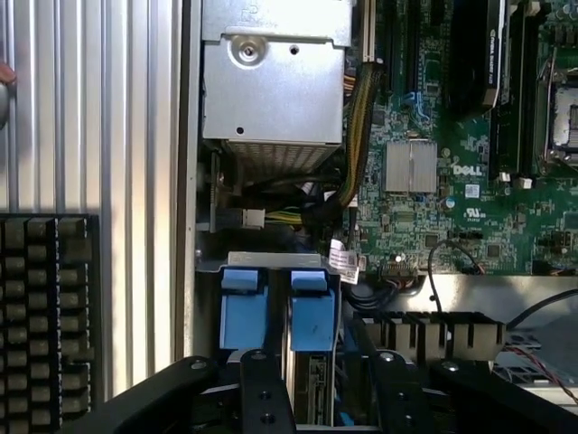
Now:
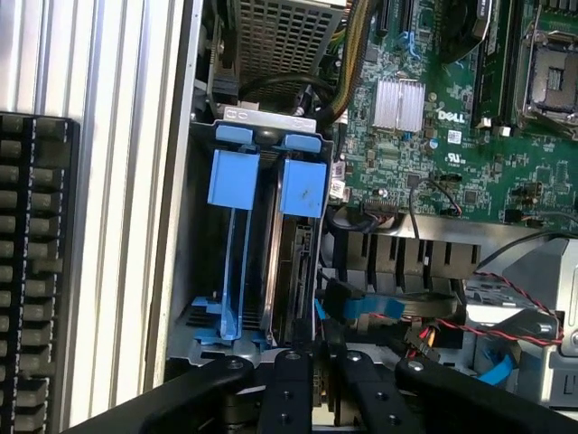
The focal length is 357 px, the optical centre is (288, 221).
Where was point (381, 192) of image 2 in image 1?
[398, 258]
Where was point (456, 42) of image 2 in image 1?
[466, 106]
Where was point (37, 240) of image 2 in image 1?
[68, 335]
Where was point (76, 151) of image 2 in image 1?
[97, 243]
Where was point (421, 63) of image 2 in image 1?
[431, 119]
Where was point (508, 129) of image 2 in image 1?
[529, 181]
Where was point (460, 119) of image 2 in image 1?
[477, 172]
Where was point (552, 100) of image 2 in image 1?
[576, 141]
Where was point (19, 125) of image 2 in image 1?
[42, 229]
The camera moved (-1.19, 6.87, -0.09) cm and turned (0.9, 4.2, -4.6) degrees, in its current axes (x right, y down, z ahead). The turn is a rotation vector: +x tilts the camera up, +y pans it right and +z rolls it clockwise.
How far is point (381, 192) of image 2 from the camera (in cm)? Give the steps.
In image 1: (398, 258)
Lens distortion: small
With the camera's turn undone = (398, 258) rotated by (-0.9, -4.2, 4.6) degrees = (367, 270)
Disparity in y = 270 − 192 = 78 px
Pixels from centre = 270 − 221 = 49 px
Depth = (focal length × move down − pixels from centre × move ahead) / disparity = (357 × 6.87 − 49 × (-0.09)) / 78 = (2452.59 − (-4.41)) / 78 = 2457 / 78 = 31.5 cm
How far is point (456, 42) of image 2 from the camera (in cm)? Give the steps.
In image 1: (466, 106)
Lens distortion: small
With the camera's turn undone = (466, 106) rotated by (-0.9, -4.2, 4.6) degrees = (442, 129)
Disparity in y = 129 − 42 = 87 px
Pixels from centre = 129 − 221 = -92 px
Depth = (focal length × move down − pixels from centre × move ahead) / disparity = (357 × 6.87 − (-92) × (-0.09)) / 87 = (2452.59 − 8.28) / 87 = 2444.31 / 87 = 28.1 cm
